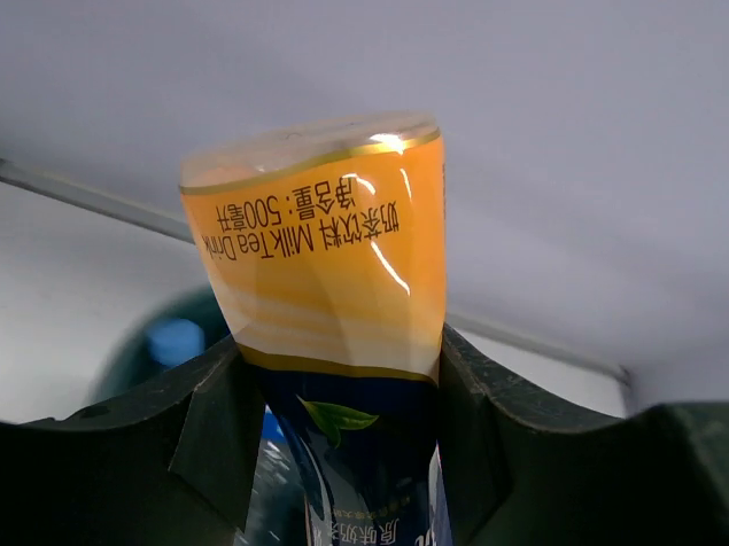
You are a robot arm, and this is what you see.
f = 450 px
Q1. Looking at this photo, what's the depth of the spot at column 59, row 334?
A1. The depth is 0.505 m.

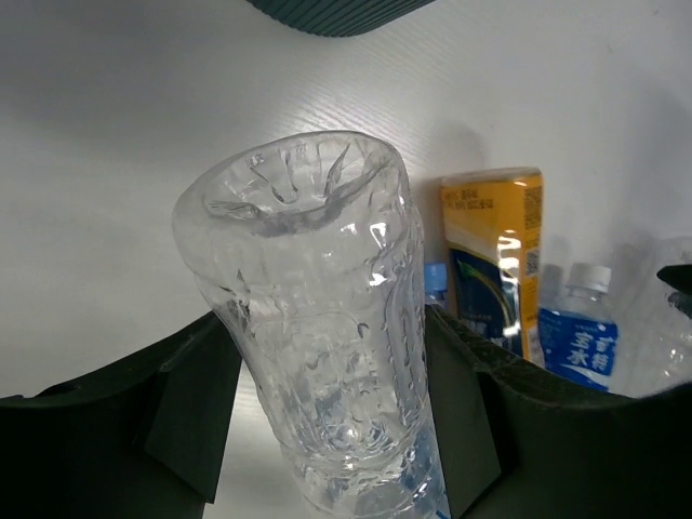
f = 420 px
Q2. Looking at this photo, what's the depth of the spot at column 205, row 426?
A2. The depth is 0.108 m.

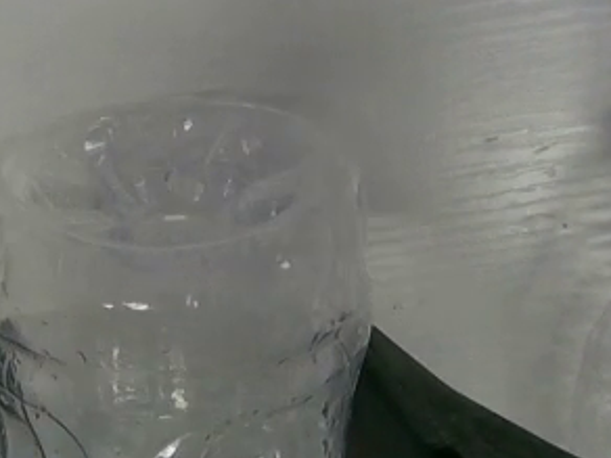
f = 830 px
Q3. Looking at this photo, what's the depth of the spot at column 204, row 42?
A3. The depth is 0.165 m.

